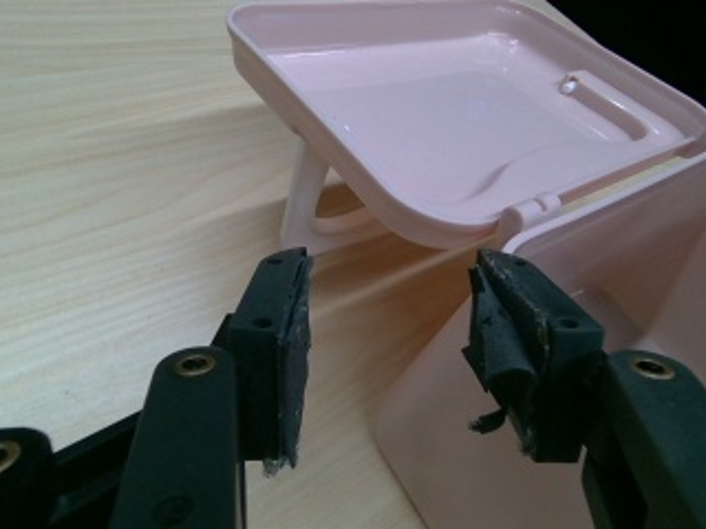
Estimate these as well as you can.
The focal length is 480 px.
**Question:** Please estimate how far pixel (407, 331) lies from the open lid near (457, 122). Tell me briefly.
**Answer:** About 11.4 centimetres, straight-line.

**Question:** What distance separates pixel (685, 109) from the camera? Tell me briefly.
**Answer:** About 25.7 centimetres from the camera.

**Question:** From the camera, how far is the open lid near (457, 122)? Tell me briefly.
**Answer:** Maybe 24.0 centimetres.

**Question:** Pixel (137, 322) closer than 40 centimetres to the lens?
**Answer:** Yes

**Question:** Quick one: pixel (407, 331) or pixel (14, 29), which is farther out from the camera? Tell me briefly.
**Answer:** Pixel (14, 29), I'd say.

**Question:** Does the camera see pixel (318, 135) from a shorter distance than pixel (587, 80)?
**Answer:** Yes

**Question:** How far back from the lens is pixel (31, 270)? Tell me briefly.
**Answer:** It's roughly 22.6 centimetres from the lens.

